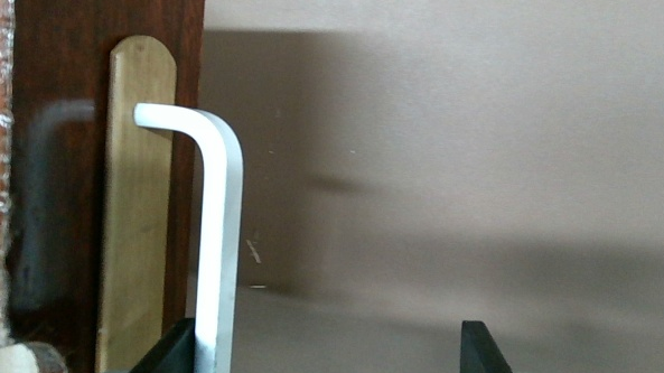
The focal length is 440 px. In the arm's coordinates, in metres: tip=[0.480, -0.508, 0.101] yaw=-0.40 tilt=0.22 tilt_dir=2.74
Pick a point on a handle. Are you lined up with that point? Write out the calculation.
Handle: pixel (217, 143)
Where the gripper would land: (384, 250)
Gap right in the image: about -0.026 m
Gap up in the image: about 0.072 m
Image right, in the arm's axes = (cos(yaw), sin(yaw)) = (cos(-0.40), sin(-0.40)) = (0.921, -0.389)
Image up, in the arm's axes = (-sin(yaw), cos(yaw)) = (0.389, 0.921)
Move = gap right * image right + gap up * image up = -0.026 * (0.921, -0.389) + 0.072 * (0.389, 0.921) = (0.004, 0.076) m
Goal = tip + move = (0.480, -0.508) + (0.004, 0.076) = (0.484, -0.432) m
Length of the move = sqrt(0.004^2 + 0.076^2) = 0.076 m
Lined up (within 0.02 m)? 0.076 >= 0.02, so no
